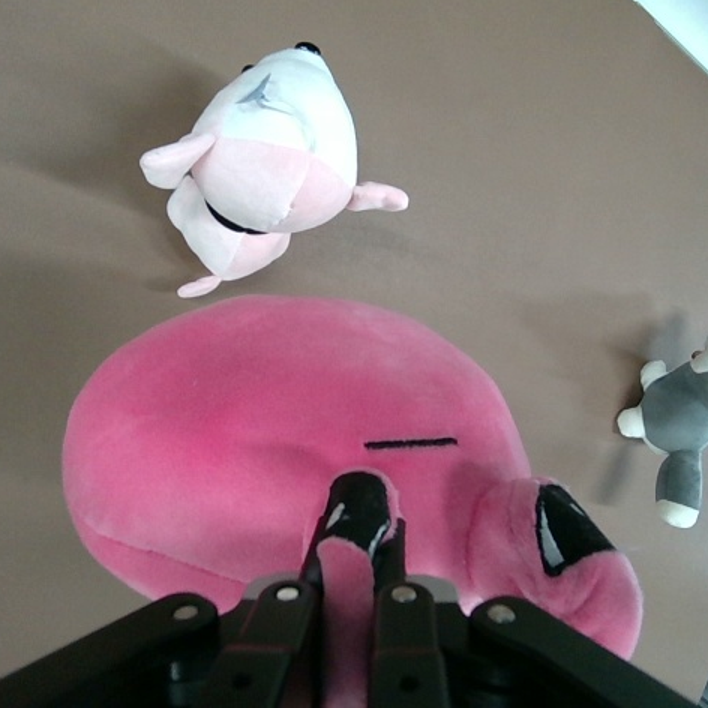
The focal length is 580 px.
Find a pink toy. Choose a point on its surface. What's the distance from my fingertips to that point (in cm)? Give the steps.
Where the fingertips would meet: at (359, 574), depth ~ 16.4 cm
Pink toy: at (213, 431), depth ~ 17.4 cm
Ahead = object depth - fingertip depth = 17.4 - 16.4 = 1.0 cm
Right of the fingertips ~ -4.4 cm
Down from the fingertips ~ -3.9 cm
Distance = sqrt(ahead**2 + right**2 + down**2) = sqrt(1.0**2 + (-4.4)**2 + (-3.9)**2) = 6.0 cm
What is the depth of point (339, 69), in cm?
49.1
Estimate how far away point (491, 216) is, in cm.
59.7
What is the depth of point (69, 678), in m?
0.093
